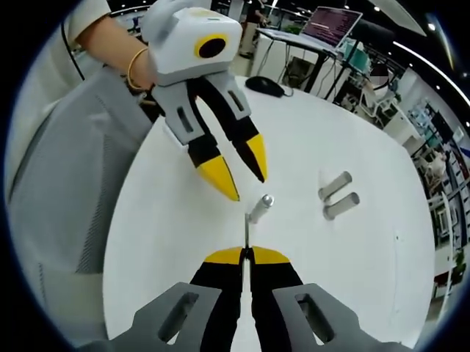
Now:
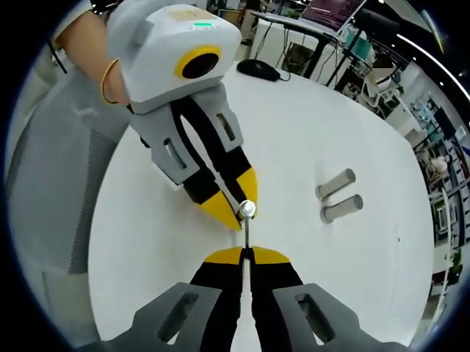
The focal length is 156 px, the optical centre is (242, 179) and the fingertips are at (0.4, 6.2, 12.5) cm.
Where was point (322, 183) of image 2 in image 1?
[324, 186]
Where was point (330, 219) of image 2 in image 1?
[331, 216]
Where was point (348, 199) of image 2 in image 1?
[346, 197]
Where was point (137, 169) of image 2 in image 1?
[159, 167]
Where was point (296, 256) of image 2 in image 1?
[298, 255]
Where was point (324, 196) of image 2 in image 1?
[326, 196]
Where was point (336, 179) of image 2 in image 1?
[336, 181]
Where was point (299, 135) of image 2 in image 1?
[302, 144]
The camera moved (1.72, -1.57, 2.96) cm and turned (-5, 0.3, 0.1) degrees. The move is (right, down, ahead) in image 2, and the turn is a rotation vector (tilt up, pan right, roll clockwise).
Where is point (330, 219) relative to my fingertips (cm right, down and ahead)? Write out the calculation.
In image 1: (331, 216)
Lens distortion: large, but it mostly cancels out here
Corrected for the turn = (331, 216) rotated by (5, -0.3, -0.1) degrees = (329, 202)
Parallax in y = 202 − 219 = -17 px
Pixels from centre = 202 − 179 = 23 px
Depth = (focal length × move down − pixels from centre × move ahead) / parallax = (156 × (-1.57) − 23 × 2.96) / (-17) = (-244.92 − 68.08) / (-17) = -313 / (-17) = 18.4 cm
Right of the camera ≈ 11.9 cm
Down from the camera ≈ 5.5 cm
Offset = (right, down, depth) − fingertips = (11.9, 5.5, 18.4) − (0.4, 6.2, 12.5) = (11.5, -0.7, 5.9) cm
Would the fingertips close on that exact spot? no
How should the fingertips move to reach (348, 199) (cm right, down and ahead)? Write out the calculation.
In image 1: (346, 197)
Lens distortion: large, but it mostly cancels out here
Corrected for the turn = (346, 197) rotated by (5, -0.3, -0.1) degrees = (344, 183)
Parallax in y = 183 − 199 = -16 px
Pixels from centre = 183 − 179 = 4 px
Depth = (focal length × move down − pixels from centre × move ahead) / parallax = (156 × (-1.57) − 4 × 2.96) / (-16) = (-244.92 − 11.84) / (-16) = -256.76 / (-16) = 16.0 cm
Right of the camera ≈ 13.1 cm
Down from the camera ≈ 2.5 cm
Offset = (right, down, depth) − fingertips = (13.1, 2.5, 16.0) − (0.4, 6.2, 12.5) = (12.7, -3.7, 3.5) cm
Would the fingertips close on that exact spot? no
